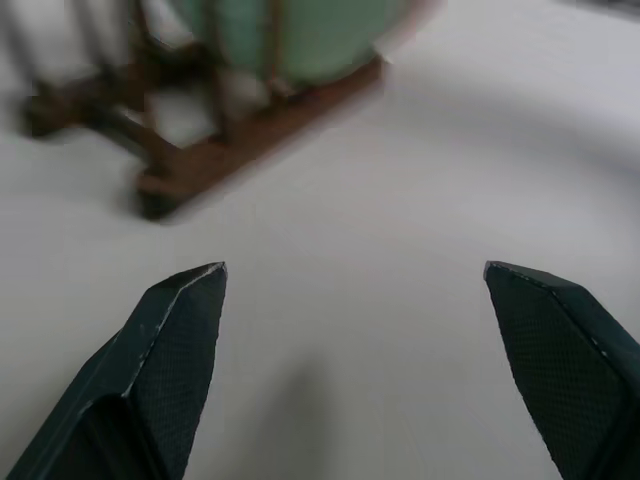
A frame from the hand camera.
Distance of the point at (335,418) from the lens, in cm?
Approx. 12.1cm.

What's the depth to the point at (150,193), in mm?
Approx. 173mm.

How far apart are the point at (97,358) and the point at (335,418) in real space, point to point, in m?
Approx. 0.080m.

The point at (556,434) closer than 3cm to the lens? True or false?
False.

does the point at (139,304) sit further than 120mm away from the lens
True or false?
False.

